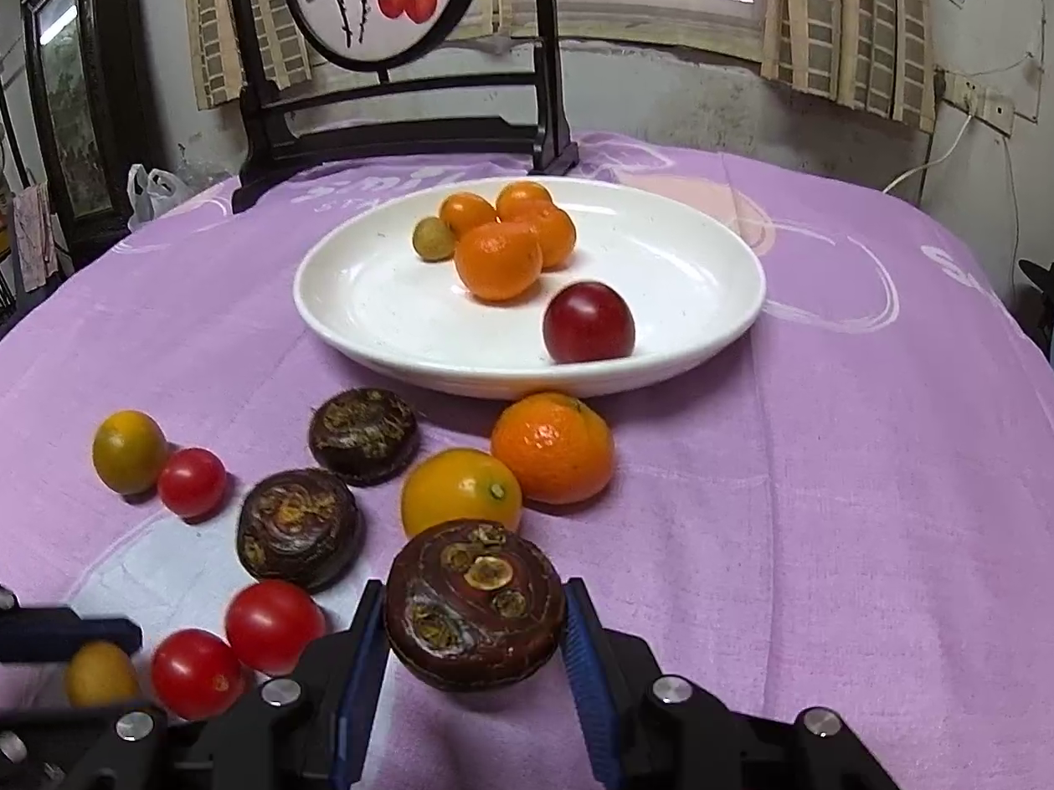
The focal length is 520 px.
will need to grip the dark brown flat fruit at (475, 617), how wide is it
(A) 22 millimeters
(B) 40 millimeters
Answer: (B) 40 millimeters
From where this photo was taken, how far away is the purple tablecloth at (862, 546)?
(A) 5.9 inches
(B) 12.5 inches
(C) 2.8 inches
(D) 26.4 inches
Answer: (A) 5.9 inches
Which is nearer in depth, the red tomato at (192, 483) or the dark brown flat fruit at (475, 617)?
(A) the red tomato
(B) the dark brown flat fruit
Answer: (B) the dark brown flat fruit
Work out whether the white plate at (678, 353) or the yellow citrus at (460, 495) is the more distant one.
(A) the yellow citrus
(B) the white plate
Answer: (B) the white plate
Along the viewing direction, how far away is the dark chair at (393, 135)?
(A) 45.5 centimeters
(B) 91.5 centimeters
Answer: (A) 45.5 centimeters
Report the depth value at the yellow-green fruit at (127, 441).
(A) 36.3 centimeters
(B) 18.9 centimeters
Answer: (B) 18.9 centimeters
